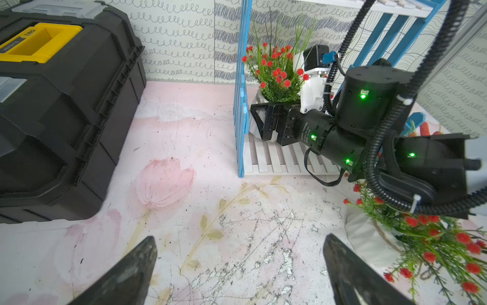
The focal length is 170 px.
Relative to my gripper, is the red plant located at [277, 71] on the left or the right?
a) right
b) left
a

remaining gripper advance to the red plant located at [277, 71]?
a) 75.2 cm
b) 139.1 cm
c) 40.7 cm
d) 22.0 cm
d

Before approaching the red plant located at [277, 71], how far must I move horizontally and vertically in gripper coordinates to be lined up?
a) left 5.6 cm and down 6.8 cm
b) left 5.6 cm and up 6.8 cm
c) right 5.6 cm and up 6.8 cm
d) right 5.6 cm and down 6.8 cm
c

